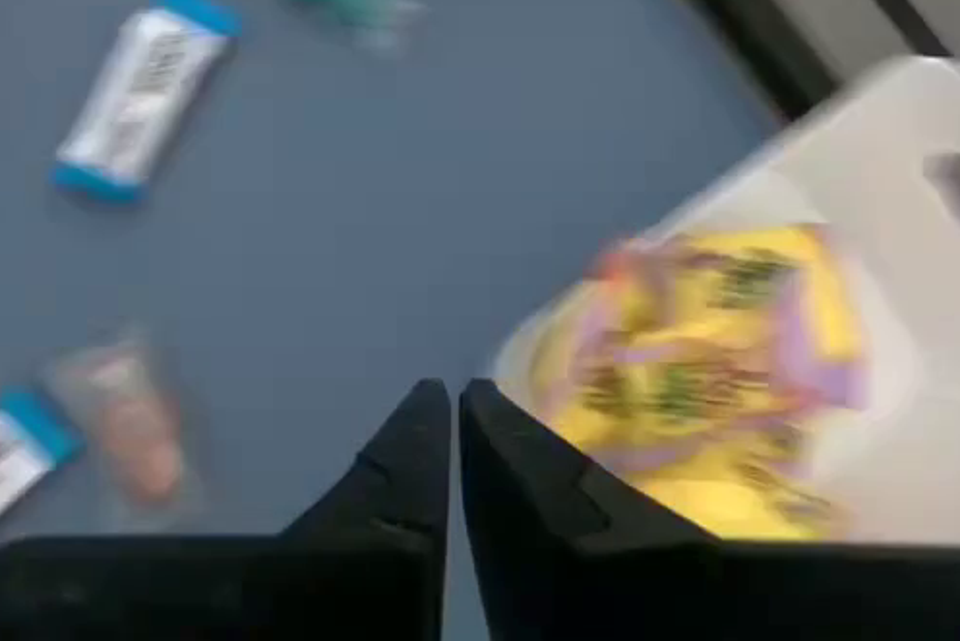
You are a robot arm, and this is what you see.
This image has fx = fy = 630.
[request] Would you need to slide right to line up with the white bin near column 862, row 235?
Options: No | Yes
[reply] Yes
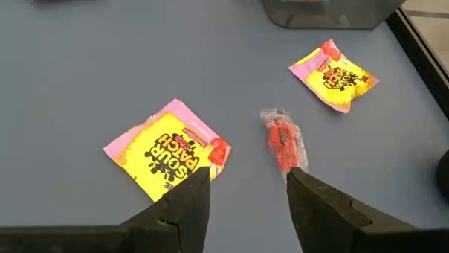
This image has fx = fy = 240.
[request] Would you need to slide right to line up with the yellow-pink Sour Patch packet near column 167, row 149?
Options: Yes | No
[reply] No
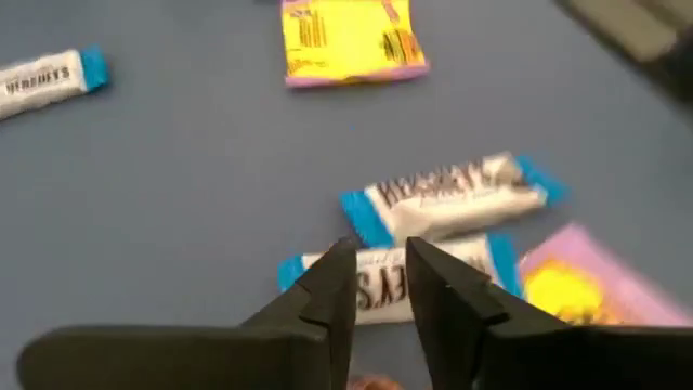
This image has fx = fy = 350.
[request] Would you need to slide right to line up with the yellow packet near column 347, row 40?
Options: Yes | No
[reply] No
